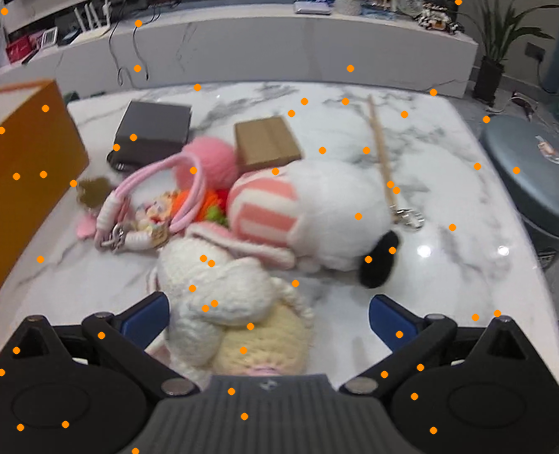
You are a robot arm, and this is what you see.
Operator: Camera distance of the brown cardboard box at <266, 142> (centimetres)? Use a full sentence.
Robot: Along the camera's viewing axis, the brown cardboard box at <266, 142> is 23.5cm out.
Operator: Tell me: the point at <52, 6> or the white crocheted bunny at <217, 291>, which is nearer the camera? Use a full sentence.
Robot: Looking at the point at <52, 6> and the white crocheted bunny at <217, 291>, the camera sits closer to the white crocheted bunny at <217, 291>.
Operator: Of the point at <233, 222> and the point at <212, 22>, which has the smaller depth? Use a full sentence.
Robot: Comparing the point at <233, 222> with the point at <212, 22>, the nearer to the camera is the point at <233, 222>.
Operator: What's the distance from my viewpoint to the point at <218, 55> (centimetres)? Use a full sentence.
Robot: In camera coordinates, the point at <218, 55> has a depth of 115.8cm.
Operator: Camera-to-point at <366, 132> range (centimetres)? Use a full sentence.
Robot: The point at <366, 132> is at a depth of 34.2cm.
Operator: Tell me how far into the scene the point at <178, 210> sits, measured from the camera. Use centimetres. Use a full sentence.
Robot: From the viewpoint of this photo, the point at <178, 210> is 22.7cm away.
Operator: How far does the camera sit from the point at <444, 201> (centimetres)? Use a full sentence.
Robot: The camera sees the point at <444, 201> at a depth of 27.7cm.
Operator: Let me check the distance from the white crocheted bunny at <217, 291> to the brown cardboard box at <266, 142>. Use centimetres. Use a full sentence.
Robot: The vector from the white crocheted bunny at <217, 291> to the brown cardboard box at <266, 142> has a length of 13.7cm.
